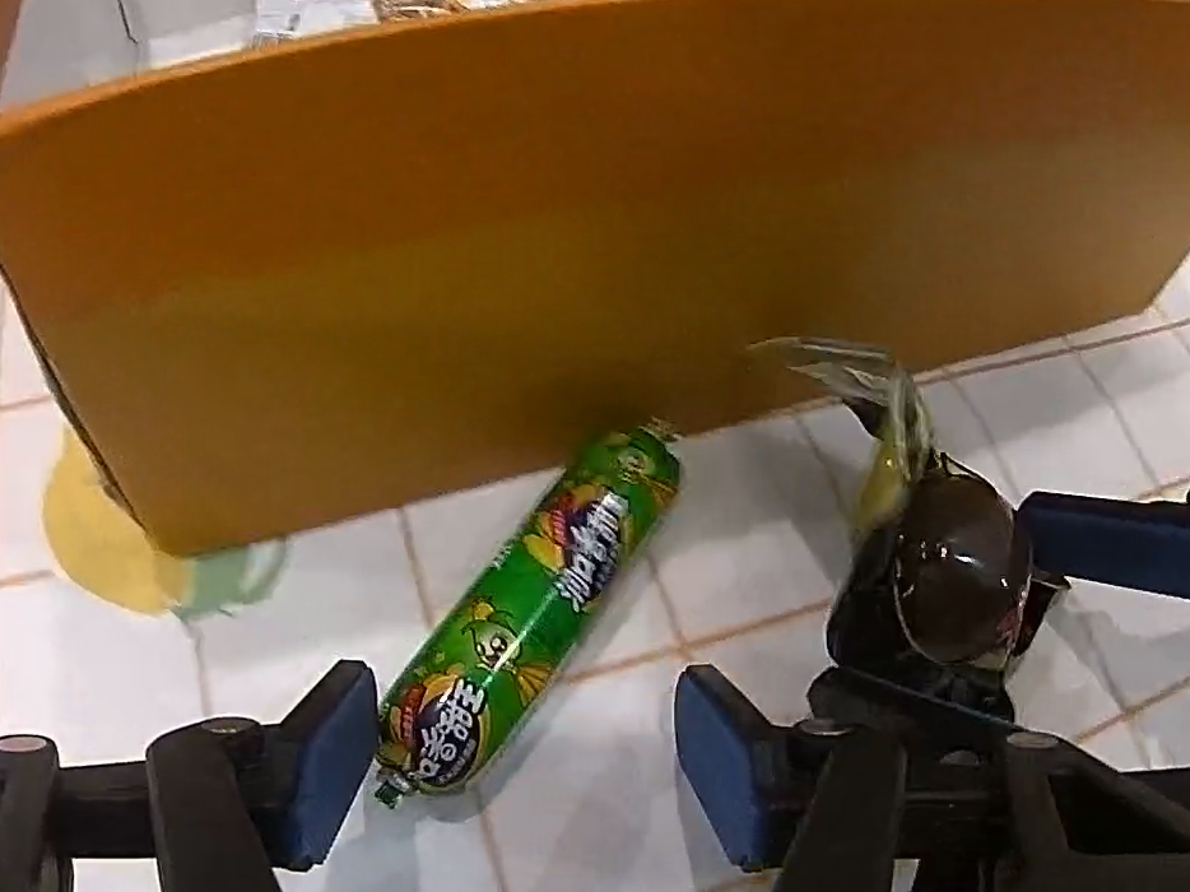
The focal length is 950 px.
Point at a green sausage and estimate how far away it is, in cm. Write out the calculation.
Pixel: (540, 619)
Edge pixels: (477, 578), (570, 651)
Span in pixels = √((570 - 477)² + (651 - 578)²) = 118 px
Physical span ≈ 2.1 cm
Distance = focal length · physical span / span in pixels = 950 · 2.1 / 118 = 16.9 cm
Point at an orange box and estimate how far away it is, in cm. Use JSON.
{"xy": [591, 250], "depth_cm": 15.2}
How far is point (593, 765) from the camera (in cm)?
17.4
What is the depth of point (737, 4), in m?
0.12
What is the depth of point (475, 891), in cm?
16.0
